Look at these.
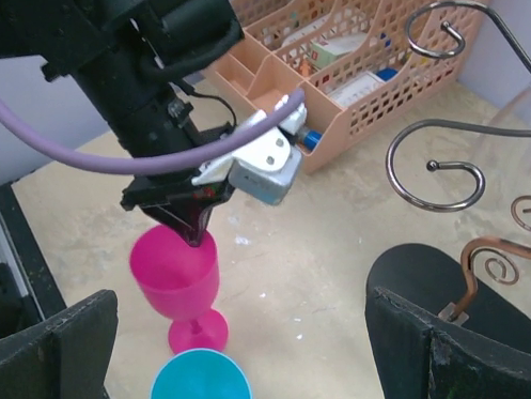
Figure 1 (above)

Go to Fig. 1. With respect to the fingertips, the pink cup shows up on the left side of the frame.
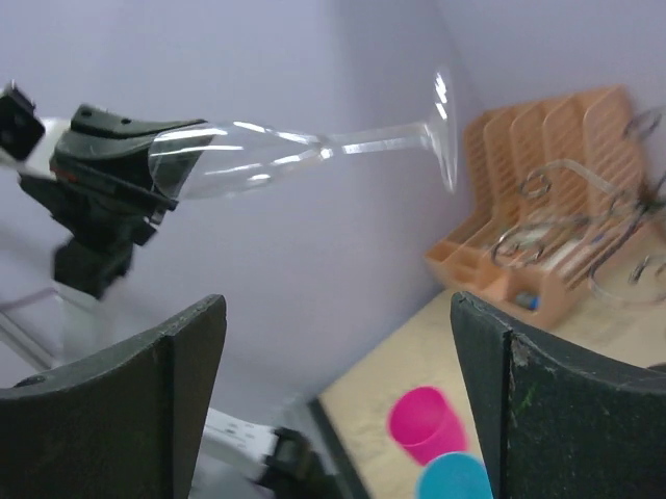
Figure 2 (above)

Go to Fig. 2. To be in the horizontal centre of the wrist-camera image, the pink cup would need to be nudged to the left.
